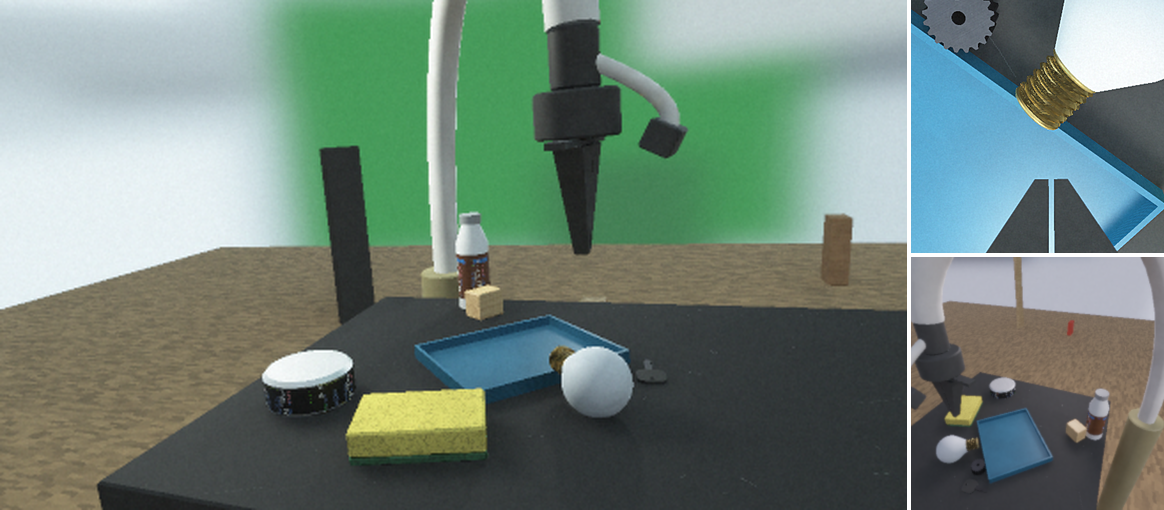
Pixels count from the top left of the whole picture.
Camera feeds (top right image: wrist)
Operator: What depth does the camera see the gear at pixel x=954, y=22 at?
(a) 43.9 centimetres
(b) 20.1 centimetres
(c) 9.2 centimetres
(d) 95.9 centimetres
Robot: (b) 20.1 centimetres
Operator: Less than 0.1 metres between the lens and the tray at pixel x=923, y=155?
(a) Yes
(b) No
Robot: (b) No
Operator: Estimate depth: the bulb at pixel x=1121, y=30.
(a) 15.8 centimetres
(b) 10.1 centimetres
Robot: (a) 15.8 centimetres
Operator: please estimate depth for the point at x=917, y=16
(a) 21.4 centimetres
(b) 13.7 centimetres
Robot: (a) 21.4 centimetres
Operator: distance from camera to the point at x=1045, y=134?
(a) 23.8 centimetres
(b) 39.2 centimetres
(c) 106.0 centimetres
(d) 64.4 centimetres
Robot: (a) 23.8 centimetres
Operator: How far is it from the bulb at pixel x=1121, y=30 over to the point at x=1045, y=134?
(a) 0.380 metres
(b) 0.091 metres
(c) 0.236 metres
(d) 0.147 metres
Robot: (b) 0.091 metres
